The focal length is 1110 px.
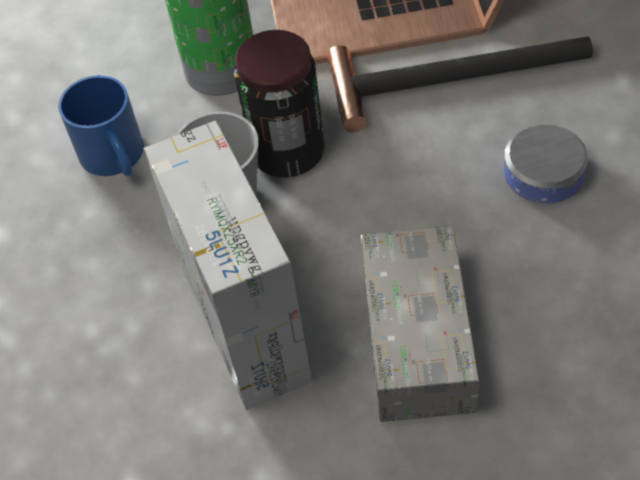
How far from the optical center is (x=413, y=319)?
1.010m

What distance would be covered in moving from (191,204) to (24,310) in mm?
298

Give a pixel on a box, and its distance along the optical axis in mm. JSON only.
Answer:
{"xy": [419, 325], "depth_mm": 1006}

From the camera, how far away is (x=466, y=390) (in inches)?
38.76

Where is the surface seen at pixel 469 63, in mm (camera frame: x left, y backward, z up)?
(-168, -1241, 198)

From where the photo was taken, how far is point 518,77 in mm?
1256

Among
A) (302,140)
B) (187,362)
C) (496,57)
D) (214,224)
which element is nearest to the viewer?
(214,224)

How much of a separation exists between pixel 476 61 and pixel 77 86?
1.448 feet

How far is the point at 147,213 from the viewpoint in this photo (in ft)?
3.893

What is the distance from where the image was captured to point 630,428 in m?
1.004

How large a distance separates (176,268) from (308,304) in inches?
5.75

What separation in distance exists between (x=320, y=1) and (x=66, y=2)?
1.058ft

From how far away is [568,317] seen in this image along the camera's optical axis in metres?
1.074

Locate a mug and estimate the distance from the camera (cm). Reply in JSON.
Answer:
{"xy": [105, 139], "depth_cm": 117.2}

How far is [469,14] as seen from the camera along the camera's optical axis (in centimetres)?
130.2

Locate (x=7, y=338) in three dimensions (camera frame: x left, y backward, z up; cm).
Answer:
(31.4, -111.0, -9.9)

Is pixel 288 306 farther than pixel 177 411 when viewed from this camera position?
No

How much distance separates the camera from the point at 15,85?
1.310 metres

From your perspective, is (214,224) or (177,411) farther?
(177,411)
